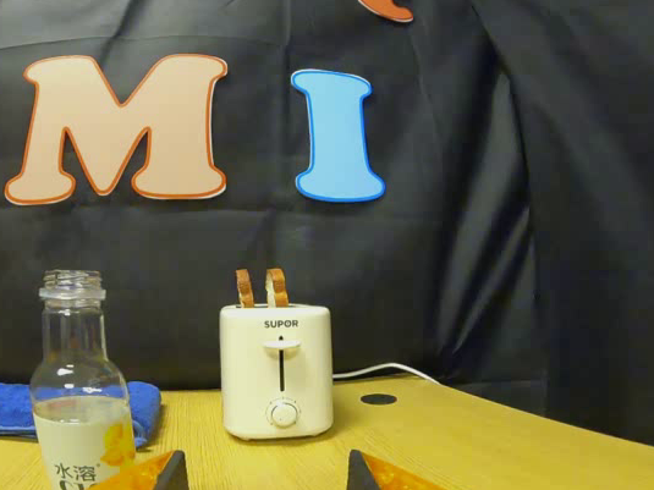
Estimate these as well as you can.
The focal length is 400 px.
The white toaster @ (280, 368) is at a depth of thirty-five centimetres.
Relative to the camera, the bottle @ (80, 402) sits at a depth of fifteen centimetres.
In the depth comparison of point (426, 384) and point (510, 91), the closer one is point (426, 384).
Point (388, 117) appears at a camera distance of sixty-six centimetres.
